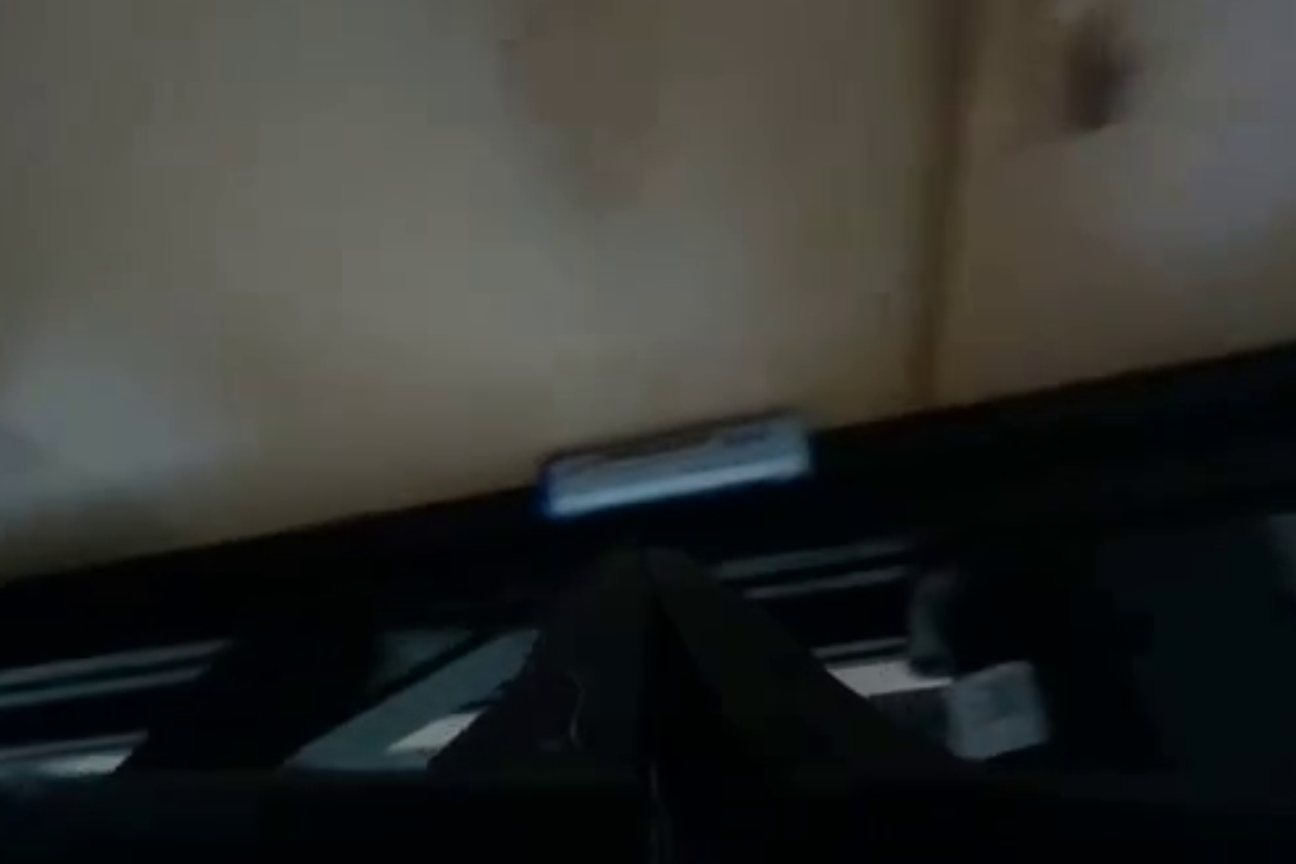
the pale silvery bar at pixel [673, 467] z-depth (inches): 5
